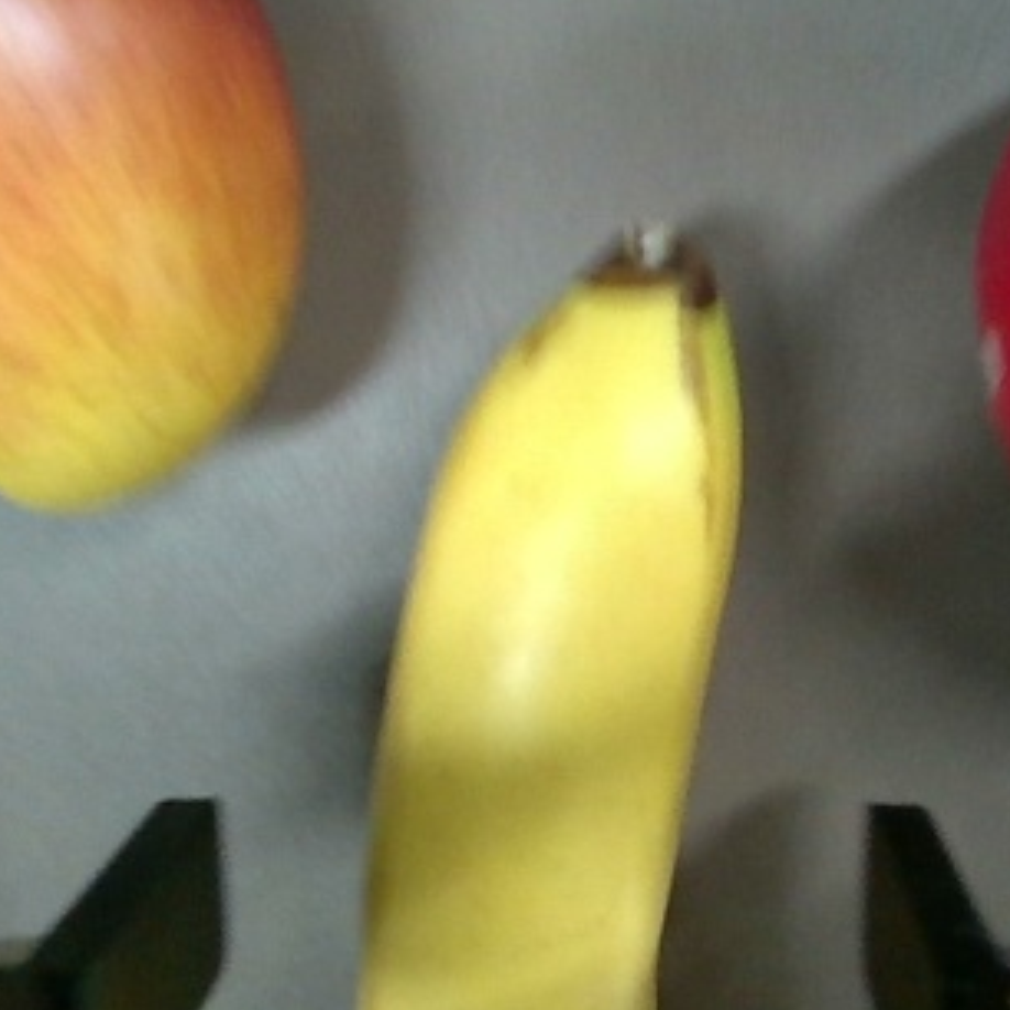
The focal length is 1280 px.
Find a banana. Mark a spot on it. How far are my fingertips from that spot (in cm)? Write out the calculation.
Where the fingertips would meet: at (540, 890), depth ≈ 16.4 cm
Banana: at (579, 539), depth ≈ 13.2 cm
Ahead = object depth - fingertip depth = 13.2 - 16.4 = -3.2 cm
Right of the fingertips ≈ 0.6 cm
Down from the fingertips ≈ -4.9 cm
Total distance = √(ahead² + right² + down²) = √((-3.2)² + 0.6² + (-4.9)²) = 5.9 cm
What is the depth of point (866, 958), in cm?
15.1
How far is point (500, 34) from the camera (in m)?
0.16
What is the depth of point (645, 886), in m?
0.14
